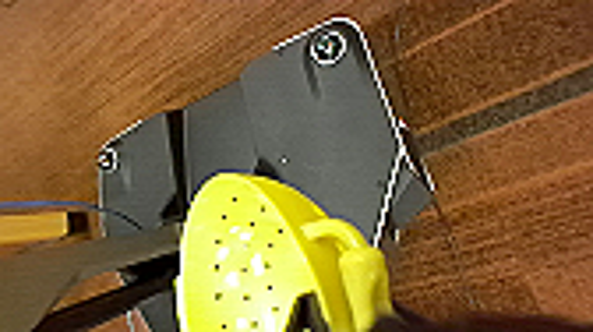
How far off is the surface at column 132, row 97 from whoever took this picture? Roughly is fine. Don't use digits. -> one hundred seven centimetres
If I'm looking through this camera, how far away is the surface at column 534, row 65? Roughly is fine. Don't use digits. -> sixty-three centimetres
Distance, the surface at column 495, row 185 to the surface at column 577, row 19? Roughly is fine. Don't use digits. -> thirty-five centimetres
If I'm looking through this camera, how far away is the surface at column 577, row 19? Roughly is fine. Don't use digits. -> sixty-one centimetres
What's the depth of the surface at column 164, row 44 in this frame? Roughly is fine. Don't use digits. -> one hundred two centimetres
